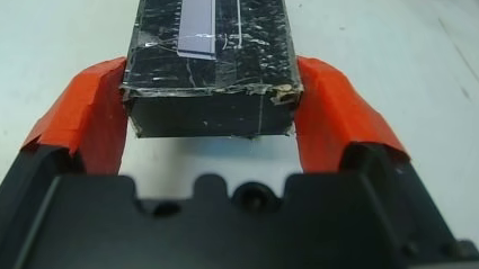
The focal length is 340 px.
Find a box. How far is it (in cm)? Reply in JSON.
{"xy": [212, 70], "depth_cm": 10.8}
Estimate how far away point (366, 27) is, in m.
0.256
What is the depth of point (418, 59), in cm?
24.6
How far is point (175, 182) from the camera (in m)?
0.147
